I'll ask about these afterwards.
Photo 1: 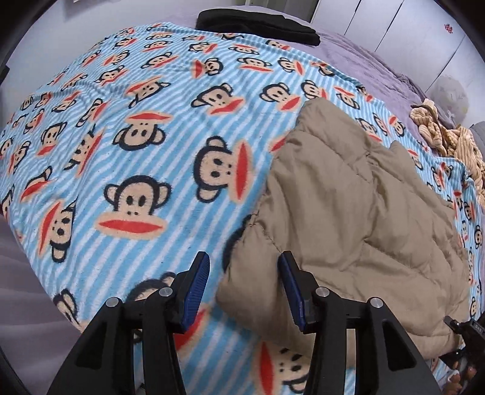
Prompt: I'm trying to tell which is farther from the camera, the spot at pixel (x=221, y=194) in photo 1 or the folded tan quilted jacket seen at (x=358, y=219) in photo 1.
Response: The spot at pixel (x=221, y=194) in photo 1

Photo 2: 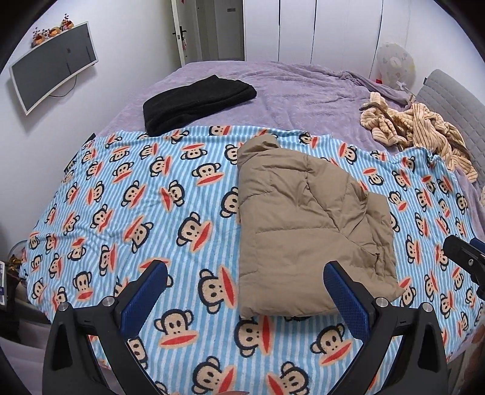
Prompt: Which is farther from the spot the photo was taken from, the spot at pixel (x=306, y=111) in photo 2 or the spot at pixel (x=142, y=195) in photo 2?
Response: The spot at pixel (x=306, y=111) in photo 2

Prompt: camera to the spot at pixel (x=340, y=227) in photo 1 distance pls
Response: Roughly 0.135 metres

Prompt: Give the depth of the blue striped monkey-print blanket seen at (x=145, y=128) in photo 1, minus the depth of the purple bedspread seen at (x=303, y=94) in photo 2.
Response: -0.538 metres

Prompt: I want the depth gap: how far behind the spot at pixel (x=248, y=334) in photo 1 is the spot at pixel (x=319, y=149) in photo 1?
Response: Roughly 0.021 metres

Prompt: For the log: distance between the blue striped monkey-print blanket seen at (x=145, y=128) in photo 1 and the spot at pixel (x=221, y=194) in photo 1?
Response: Roughly 0.137 metres

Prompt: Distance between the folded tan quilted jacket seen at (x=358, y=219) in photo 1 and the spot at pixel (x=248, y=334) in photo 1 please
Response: Roughly 0.135 metres

